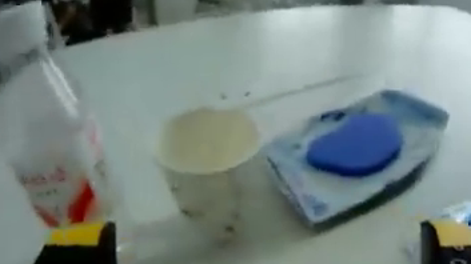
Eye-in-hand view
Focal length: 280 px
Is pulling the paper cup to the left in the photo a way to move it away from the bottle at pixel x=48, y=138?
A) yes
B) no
B
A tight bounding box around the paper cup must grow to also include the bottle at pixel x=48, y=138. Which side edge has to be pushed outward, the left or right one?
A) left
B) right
A
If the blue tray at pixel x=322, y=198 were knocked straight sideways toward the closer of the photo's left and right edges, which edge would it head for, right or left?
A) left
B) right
B
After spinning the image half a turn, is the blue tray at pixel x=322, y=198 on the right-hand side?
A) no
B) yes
A
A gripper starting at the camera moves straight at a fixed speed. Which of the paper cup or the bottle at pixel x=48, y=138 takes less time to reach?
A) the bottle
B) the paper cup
A
